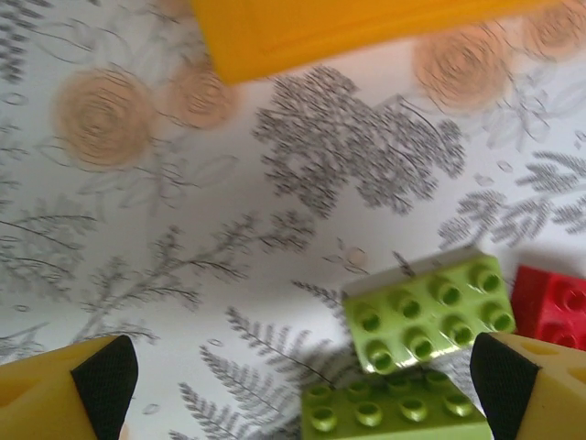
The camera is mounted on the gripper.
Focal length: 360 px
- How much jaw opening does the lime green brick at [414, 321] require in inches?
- 1.2 inches
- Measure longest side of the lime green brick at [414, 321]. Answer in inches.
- 2.5 inches
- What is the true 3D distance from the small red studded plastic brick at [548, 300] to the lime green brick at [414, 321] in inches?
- 1.9 inches
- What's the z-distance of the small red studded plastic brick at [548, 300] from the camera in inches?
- 5.2 inches
